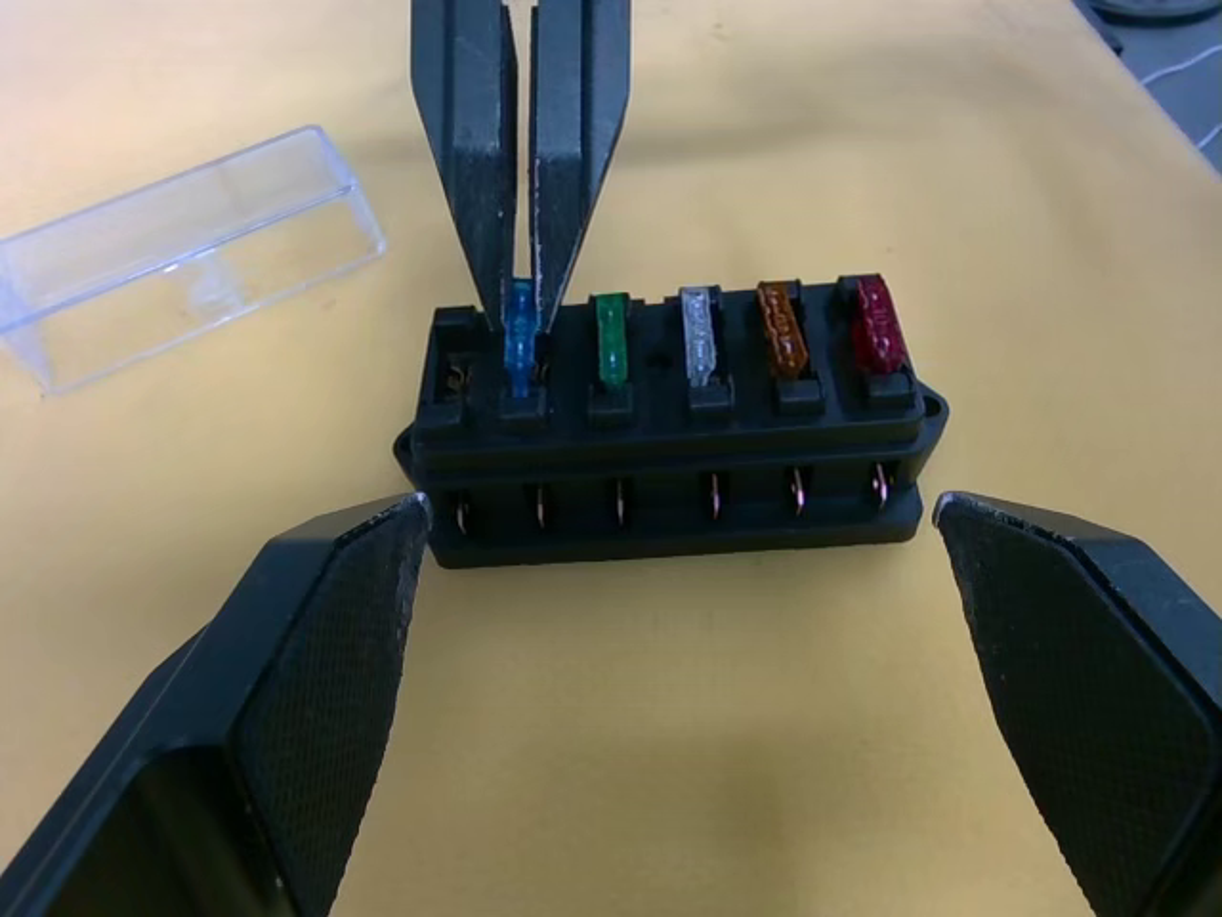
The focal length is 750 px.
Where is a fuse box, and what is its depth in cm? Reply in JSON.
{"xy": [701, 421], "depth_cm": 13.0}
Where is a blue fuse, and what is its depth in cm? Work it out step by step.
Location: (520, 310)
Edge pixels: (521, 279), (521, 396)
Size in pixels = 396 - 279 = 117 px
Actual size ≈ 2.2 cm
Depth = focal length · actual size / size in pixels = 750 · 2.2 / 117 = 14.1 cm
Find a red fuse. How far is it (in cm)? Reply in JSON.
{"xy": [881, 348], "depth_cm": 13.1}
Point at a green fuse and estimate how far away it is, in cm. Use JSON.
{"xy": [613, 304], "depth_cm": 13.8}
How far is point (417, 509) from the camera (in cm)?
10.1
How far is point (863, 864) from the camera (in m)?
0.109
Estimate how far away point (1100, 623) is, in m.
0.068
